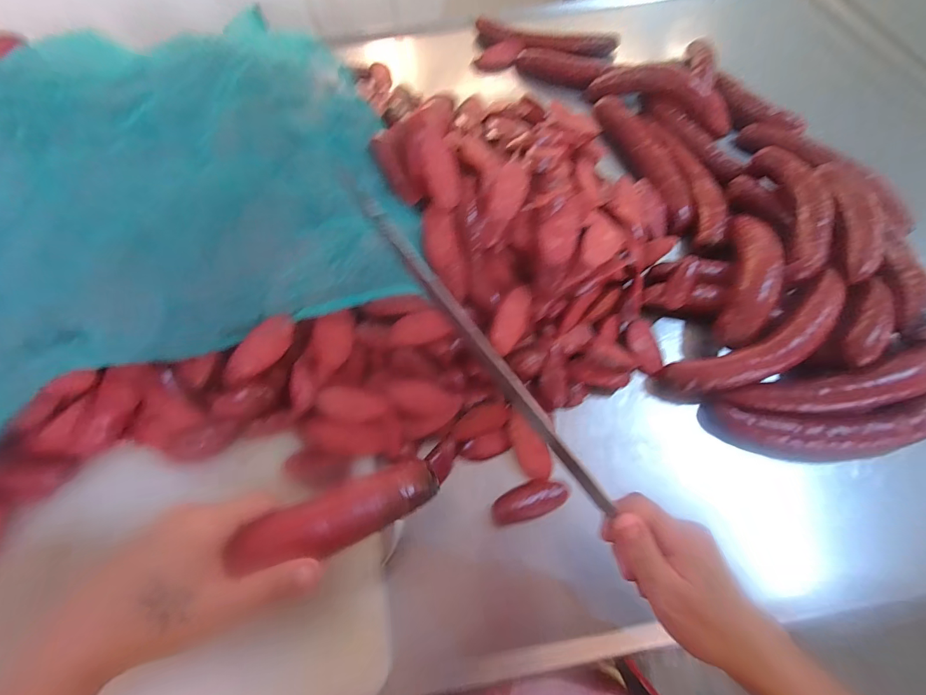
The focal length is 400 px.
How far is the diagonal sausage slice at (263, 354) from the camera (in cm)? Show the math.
Opposite edges: (292, 318), (227, 384)
True span ~ 9.4 cm
Apparent span = sqrt((292 - 227)**2 + (384 - 318)**2) = 93 px
Depth = focal length * true span / apparent span = 400 * 9.4 / 93 = 40.4 cm
